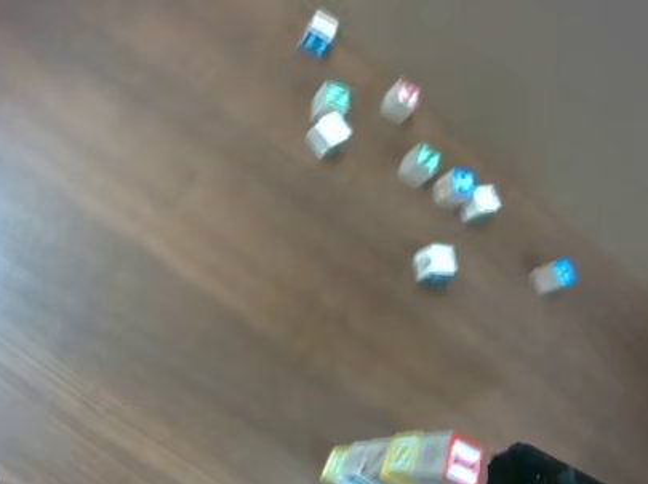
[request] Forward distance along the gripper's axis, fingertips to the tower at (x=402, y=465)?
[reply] Approx. 20.0 cm
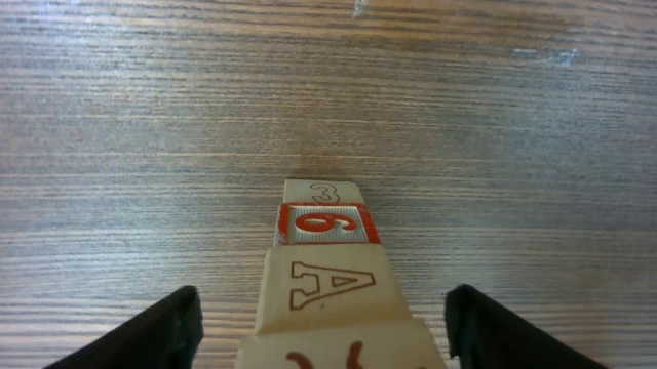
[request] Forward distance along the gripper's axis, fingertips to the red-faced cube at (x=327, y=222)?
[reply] Approx. 1.2 cm
